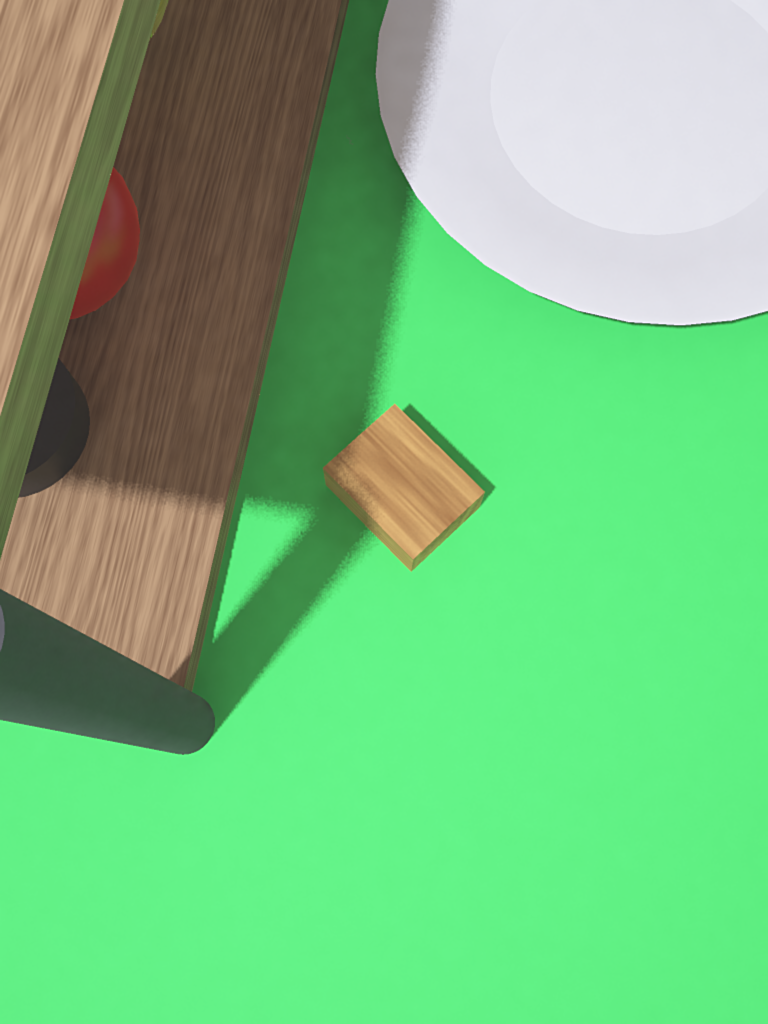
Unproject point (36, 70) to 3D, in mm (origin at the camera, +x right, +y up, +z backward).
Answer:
(-64, 81, -187)

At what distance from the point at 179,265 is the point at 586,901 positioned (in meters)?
0.275

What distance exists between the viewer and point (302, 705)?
1.198 ft

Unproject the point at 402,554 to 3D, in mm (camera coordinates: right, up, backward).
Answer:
(7, -15, -366)

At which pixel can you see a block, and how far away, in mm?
[403,487], 365 mm

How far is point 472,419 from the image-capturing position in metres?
0.394

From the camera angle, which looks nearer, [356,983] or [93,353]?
[356,983]

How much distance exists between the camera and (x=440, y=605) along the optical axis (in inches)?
14.76

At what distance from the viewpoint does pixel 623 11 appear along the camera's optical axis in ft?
1.443

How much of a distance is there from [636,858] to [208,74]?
0.343 meters

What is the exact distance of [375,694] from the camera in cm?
36.6

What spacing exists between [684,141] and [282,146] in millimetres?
166

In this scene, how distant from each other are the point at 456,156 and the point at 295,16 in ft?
0.301

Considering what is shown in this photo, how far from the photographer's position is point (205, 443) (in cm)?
37.4

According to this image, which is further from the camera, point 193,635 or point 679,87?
point 679,87

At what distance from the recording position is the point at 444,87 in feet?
1.381

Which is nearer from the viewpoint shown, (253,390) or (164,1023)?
(164,1023)

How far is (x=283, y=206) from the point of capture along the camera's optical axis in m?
0.400
